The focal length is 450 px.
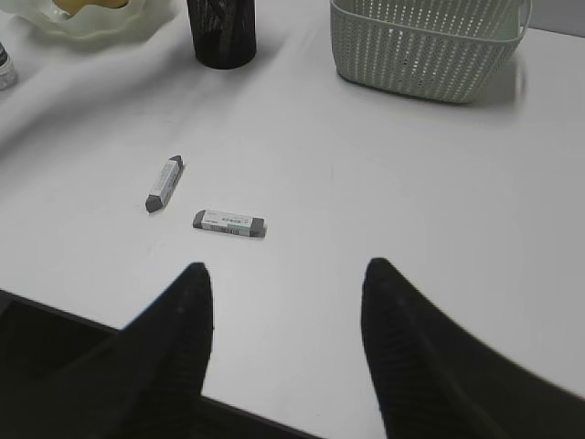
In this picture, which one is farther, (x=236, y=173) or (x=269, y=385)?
(x=236, y=173)

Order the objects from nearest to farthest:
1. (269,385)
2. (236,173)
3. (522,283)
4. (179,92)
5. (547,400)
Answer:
1. (547,400)
2. (269,385)
3. (522,283)
4. (236,173)
5. (179,92)

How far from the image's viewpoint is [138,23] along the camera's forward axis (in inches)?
22.81

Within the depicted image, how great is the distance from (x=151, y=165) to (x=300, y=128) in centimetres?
15.4

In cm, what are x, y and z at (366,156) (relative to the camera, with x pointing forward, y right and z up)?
(44.4, 7.2, 4.6)

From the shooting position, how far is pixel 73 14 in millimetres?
561

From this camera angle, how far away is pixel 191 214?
400 millimetres

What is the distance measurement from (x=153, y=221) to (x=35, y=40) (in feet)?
1.089

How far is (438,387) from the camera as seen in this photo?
0.070 m

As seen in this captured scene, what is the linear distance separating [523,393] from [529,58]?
57.6 centimetres

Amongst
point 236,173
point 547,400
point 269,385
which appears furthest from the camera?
point 236,173

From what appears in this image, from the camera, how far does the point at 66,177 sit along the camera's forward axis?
0.424 m

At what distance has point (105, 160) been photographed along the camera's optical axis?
43.7cm

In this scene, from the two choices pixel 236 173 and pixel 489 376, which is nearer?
pixel 489 376

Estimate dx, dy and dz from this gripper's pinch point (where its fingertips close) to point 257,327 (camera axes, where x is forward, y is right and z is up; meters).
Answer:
(0.216, -0.027, -0.068)

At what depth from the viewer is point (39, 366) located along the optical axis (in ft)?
1.135

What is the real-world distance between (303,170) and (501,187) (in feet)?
0.611

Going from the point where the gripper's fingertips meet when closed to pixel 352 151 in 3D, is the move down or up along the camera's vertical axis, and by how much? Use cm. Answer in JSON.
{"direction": "up", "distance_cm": 7.7}

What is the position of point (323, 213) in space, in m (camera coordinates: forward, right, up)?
(0.401, 0.026, -0.009)

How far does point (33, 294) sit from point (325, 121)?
1.016 ft

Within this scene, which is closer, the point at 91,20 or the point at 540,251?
the point at 540,251

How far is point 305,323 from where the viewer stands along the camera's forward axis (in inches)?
13.35

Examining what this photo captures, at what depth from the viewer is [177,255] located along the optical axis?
374mm

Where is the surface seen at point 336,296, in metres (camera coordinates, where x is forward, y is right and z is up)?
(0.352, 0.033, -0.074)

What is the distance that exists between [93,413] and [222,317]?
0.290m

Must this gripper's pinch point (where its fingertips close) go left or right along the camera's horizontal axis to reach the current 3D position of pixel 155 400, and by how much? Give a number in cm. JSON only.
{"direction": "left", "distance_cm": 2.1}

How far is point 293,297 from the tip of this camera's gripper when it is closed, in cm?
23.6
